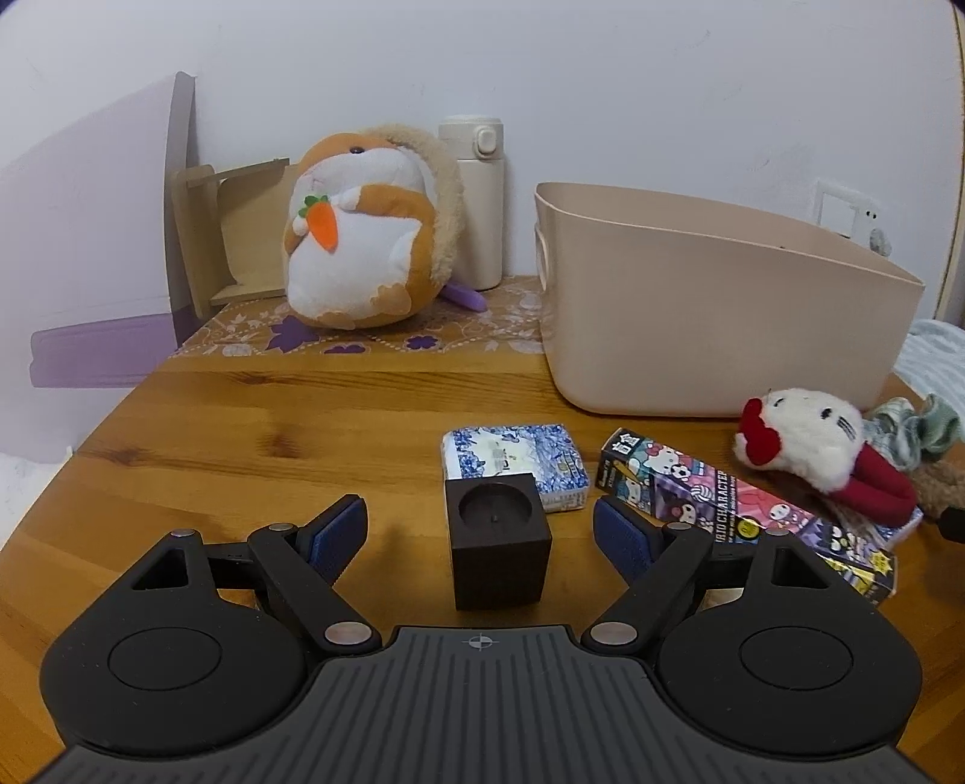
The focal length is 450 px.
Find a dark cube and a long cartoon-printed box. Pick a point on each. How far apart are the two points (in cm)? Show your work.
Dark cube: pixel (500, 537), depth ≈ 13.8 cm
Long cartoon-printed box: pixel (655, 477), depth ≈ 19.2 cm
Offset in the image plane ≈ 7.3 cm
Depth offset = 19.2 − 13.8 = 5.4 cm
Distance = √(offset in the image plane² + depth offset²) = √(7.3² + 5.4²) = 9.1 cm
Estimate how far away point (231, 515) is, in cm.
19.5
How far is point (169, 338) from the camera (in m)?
0.427
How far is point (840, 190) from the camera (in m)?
0.415
